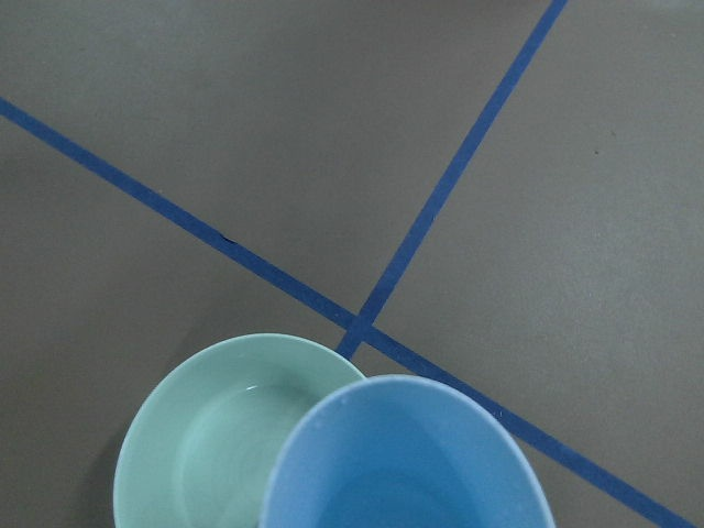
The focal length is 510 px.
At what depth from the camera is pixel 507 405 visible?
10.61 inches

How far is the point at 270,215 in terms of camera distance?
0.963 ft

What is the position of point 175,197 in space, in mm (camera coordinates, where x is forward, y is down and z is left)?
(291, -37, 102)

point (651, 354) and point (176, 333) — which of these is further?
point (651, 354)

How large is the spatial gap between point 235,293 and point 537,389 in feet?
0.56

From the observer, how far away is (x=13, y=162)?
11.46 inches

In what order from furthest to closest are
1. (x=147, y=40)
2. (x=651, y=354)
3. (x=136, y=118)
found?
(x=147, y=40)
(x=136, y=118)
(x=651, y=354)

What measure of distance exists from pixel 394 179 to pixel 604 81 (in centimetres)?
17.5

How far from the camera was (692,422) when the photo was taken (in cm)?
27.7

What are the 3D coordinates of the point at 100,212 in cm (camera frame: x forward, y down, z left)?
(28.4, -2.8, 14.1)

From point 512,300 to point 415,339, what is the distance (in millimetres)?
62

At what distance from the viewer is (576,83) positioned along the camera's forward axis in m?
0.35

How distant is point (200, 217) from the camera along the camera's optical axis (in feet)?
0.95

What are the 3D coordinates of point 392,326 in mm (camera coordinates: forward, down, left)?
(277, 35, -22)

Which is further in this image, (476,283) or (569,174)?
(569,174)

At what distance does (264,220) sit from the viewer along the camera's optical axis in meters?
0.29

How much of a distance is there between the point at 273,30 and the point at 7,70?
16.8 cm

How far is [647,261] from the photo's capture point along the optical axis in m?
0.31

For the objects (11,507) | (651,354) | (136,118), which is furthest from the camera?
(136,118)

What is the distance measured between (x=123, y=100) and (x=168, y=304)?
13.7cm

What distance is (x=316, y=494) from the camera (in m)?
0.17

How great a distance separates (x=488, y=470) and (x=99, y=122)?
286mm
